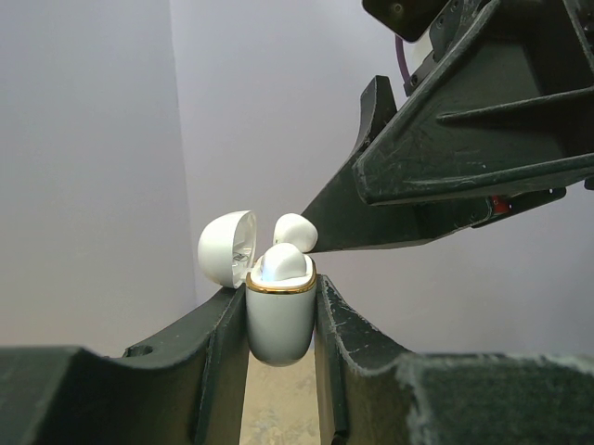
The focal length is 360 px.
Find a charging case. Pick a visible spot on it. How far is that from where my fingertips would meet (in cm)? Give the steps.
Where the fingertips would meet: pixel (282, 285), depth ≈ 14.8 cm
Charging case: pixel (281, 306), depth ≈ 10.6 cm
Forward = object depth - fingertip depth = 10.6 - 14.8 = -4.2 cm
Right of the fingertips ≈ 0.2 cm
Down from the fingertips ≈ -0.1 cm
Distance = sqrt(forward^2 + right^2 + down^2) = sqrt((-4.2)^2 + 0.2^2 + (-0.1)^2) = 4.2 cm
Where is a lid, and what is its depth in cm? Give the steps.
Location: (227, 240)
Edges: (226, 214), (226, 286)
Size in pixels = 286 - 214 = 72 px
Actual size ≈ 2.3 cm
Depth = focal length * actual size / size in pixels = 360 * 2.3 / 72 = 11.5 cm
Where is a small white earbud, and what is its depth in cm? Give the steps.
Location: (293, 229)
Edges: (276, 226), (317, 238)
Size in pixels = sqrt((317 - 276)^2 + (238 - 226)^2) = 43 px
Actual size ≈ 1.8 cm
Depth = focal length * actual size / size in pixels = 360 * 1.8 / 43 = 15.1 cm
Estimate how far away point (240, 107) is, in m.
0.739
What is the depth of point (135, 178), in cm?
72.2
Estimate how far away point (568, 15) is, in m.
0.113
